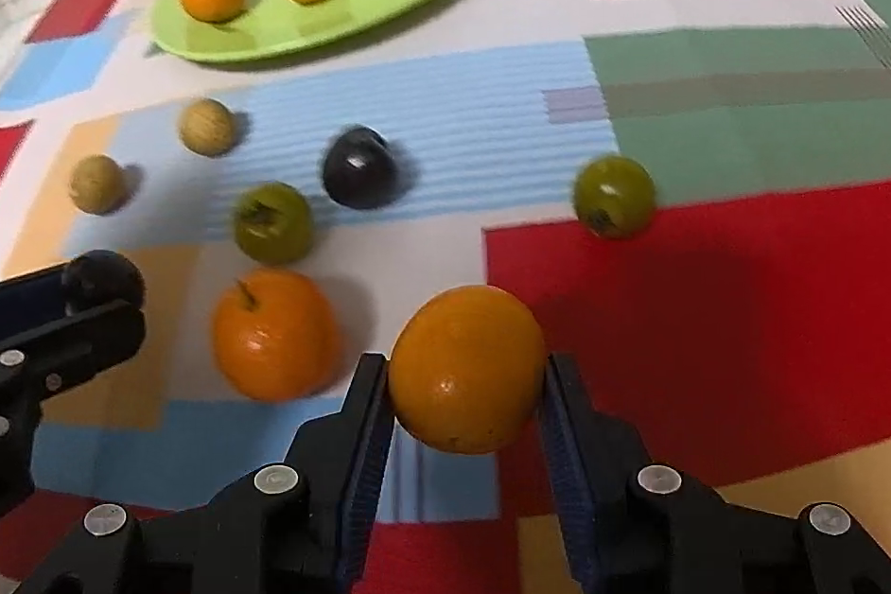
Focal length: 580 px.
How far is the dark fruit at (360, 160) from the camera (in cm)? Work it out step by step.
Real size ≈ 3.0 cm
Endpoints: (360, 126), (360, 209)
Apparent size = 209 - 126 = 83 px
Distance = focal length * real size / apparent size = 580 * 3.0 / 83 = 21.0 cm
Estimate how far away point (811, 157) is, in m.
0.205
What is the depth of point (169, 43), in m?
0.291
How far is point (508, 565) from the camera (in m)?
0.132
